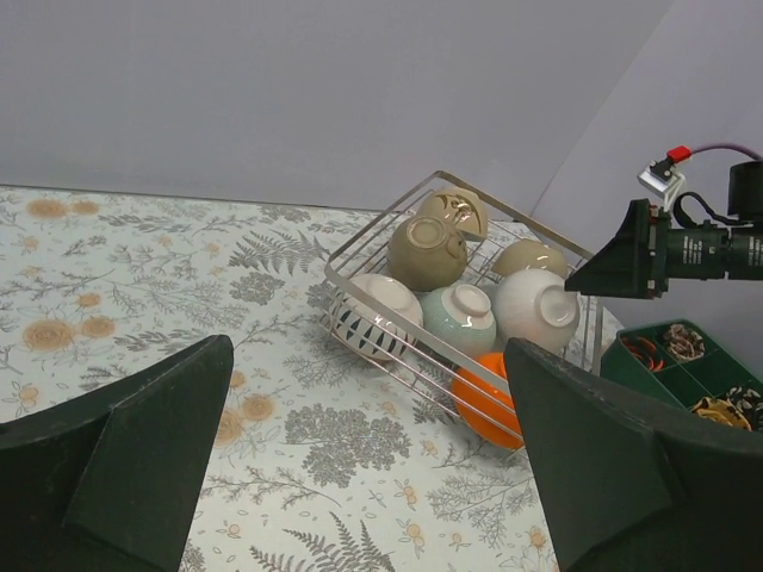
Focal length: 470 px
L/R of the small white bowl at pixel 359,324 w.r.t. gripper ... Left
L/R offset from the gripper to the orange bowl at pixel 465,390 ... Right: 10.1cm
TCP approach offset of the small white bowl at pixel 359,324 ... 21.3cm
